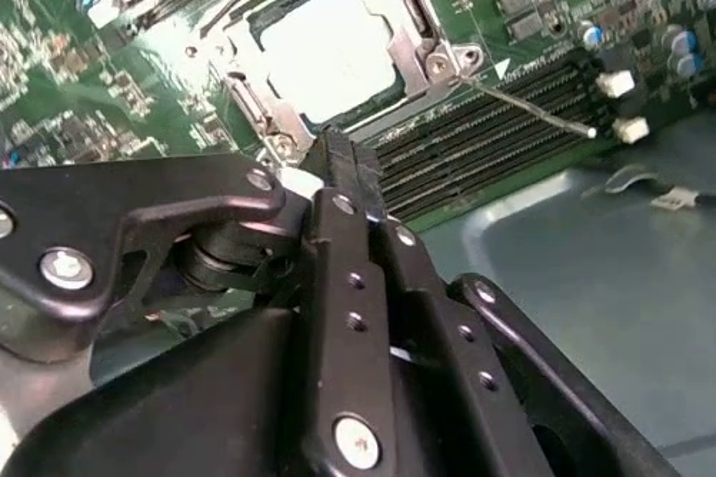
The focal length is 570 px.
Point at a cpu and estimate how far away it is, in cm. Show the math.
Pixel: (326, 49)
Edges: (274, 86), (383, 26)
Span in the image = √((383 − 274)² + (86 − 26)²) = 124 px
True span ≈ 4.7 cm
Distance from the camera = focal length × true span / span in the image = 570 × 4.7 / 124 = 21.6 cm
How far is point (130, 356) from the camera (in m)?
0.306
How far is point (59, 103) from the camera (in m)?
0.242
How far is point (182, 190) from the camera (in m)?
0.097
